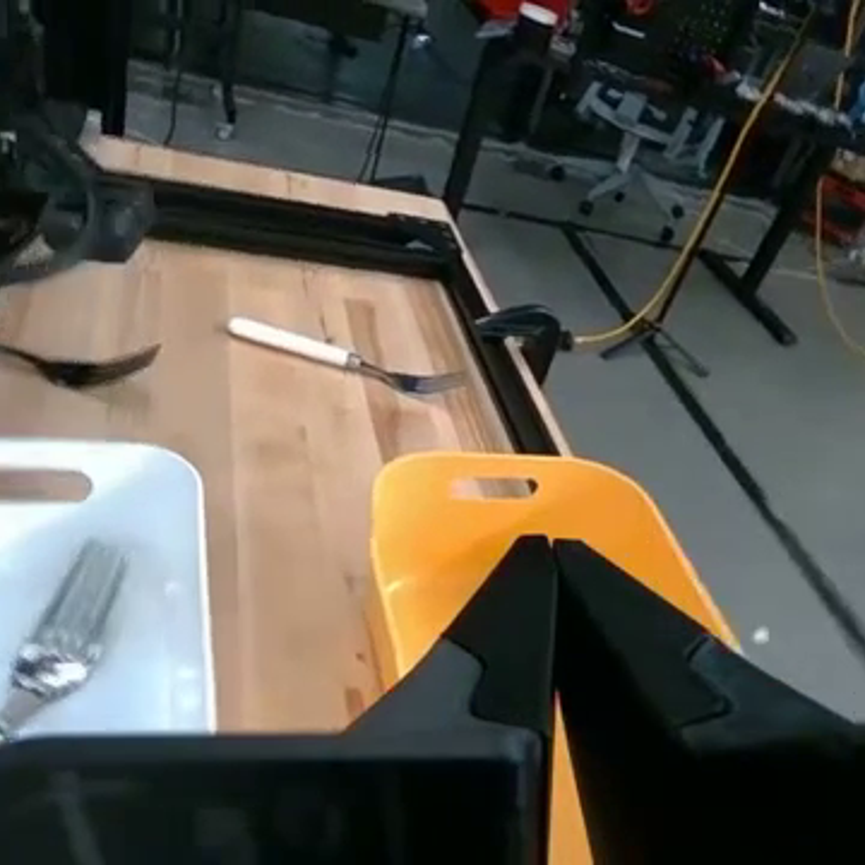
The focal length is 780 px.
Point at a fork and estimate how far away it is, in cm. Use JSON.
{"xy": [51, 664], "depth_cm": 30.4}
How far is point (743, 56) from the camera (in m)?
2.30
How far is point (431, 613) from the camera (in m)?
0.40
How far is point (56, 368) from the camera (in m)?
0.46
